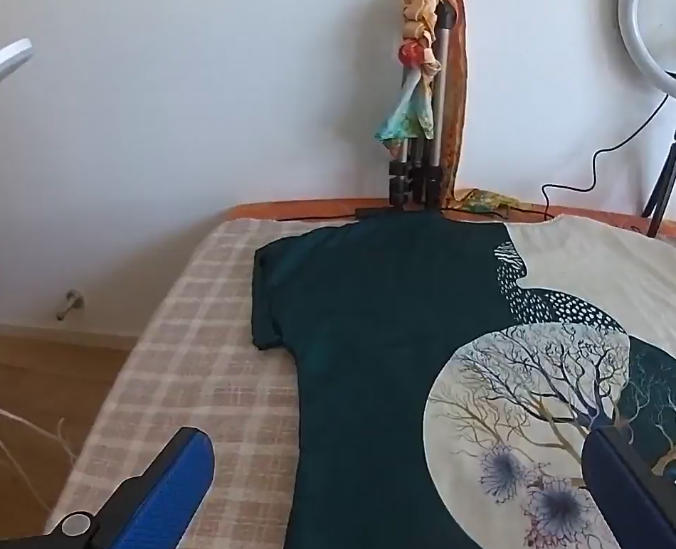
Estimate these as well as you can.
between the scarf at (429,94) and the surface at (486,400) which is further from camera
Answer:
scarf at (429,94)
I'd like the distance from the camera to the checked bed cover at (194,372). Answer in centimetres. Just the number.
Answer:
37.9
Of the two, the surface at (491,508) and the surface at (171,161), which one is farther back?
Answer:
surface at (171,161)
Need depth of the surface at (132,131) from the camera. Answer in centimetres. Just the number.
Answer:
66.8
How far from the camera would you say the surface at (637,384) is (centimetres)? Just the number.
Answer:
31.2
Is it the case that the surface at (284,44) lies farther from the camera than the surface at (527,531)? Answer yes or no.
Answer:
Yes.
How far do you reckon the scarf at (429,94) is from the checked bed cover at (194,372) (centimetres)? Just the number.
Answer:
42.8
